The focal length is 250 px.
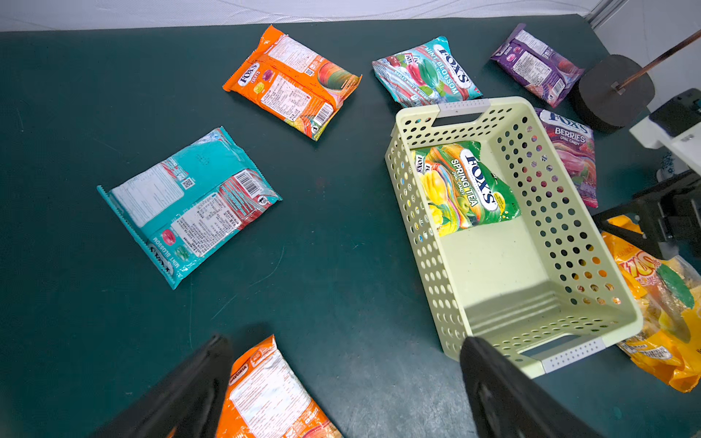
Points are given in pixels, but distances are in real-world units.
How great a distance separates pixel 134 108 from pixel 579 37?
865 millimetres

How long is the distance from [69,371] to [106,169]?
0.682 feet

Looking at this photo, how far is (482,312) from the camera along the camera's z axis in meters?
0.318

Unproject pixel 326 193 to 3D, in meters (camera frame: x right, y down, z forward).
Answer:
(-0.028, -0.024, 0.338)

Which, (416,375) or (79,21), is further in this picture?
(79,21)

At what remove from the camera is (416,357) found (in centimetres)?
29.2

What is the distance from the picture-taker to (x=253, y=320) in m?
0.278

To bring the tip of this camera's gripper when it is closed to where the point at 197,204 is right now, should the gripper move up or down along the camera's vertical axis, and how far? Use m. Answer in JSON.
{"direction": "up", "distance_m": 0.059}

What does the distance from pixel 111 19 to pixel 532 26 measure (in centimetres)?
77.8

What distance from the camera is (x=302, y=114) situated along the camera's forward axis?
1.169ft

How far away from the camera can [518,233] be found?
36.3 cm

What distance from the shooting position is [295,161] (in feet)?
1.136

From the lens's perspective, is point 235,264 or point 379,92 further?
point 379,92

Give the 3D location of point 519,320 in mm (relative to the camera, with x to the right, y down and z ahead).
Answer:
(227, 133, 322)

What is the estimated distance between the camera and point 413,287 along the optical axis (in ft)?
1.039

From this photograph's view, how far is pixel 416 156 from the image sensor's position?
355 millimetres

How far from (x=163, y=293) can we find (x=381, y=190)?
0.290m

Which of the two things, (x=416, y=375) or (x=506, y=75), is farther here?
(x=506, y=75)

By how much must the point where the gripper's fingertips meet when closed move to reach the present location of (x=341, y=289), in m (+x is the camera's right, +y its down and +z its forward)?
(-0.007, 0.038, 0.207)

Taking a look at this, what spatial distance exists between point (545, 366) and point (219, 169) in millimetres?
399

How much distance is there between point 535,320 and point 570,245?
4.01 inches

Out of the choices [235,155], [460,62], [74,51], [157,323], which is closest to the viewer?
[157,323]

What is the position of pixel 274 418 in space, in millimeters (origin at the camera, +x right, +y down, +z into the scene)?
(-69, 186, 236)

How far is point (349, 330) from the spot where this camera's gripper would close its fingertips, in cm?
21.1

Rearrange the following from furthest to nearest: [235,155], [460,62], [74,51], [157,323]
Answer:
1. [460,62]
2. [74,51]
3. [235,155]
4. [157,323]

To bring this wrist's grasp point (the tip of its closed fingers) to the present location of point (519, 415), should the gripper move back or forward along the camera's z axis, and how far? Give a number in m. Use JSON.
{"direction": "back", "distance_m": 0.031}

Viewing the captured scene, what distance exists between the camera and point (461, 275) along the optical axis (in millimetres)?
328
